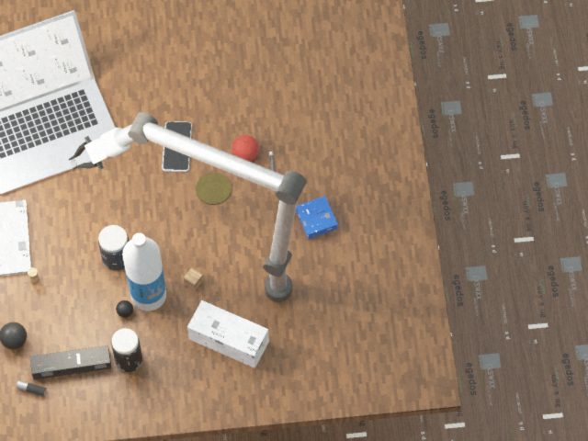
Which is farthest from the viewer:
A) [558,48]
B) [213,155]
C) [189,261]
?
[558,48]

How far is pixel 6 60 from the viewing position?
5.41 metres

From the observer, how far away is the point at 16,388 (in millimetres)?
5145

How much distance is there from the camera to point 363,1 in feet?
18.49

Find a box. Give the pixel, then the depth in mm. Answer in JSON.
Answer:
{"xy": [228, 333], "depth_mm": 5133}

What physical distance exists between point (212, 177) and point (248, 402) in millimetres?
615

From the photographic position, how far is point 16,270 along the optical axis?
208.03 inches

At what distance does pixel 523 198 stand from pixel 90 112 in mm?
1503

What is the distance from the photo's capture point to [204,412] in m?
5.12

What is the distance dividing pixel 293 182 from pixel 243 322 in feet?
1.82

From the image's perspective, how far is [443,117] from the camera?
6488 millimetres

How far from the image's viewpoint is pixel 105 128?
215.01 inches

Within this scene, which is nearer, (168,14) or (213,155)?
(213,155)

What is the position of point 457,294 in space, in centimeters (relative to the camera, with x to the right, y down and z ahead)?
(47.6, 21.5, 622.4)

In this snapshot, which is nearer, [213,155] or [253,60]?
[213,155]

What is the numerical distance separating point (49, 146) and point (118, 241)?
1.274 feet

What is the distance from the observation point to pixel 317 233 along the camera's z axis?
5.32m

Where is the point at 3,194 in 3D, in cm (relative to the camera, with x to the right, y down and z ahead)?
(-73.1, -6.6, 538.8)
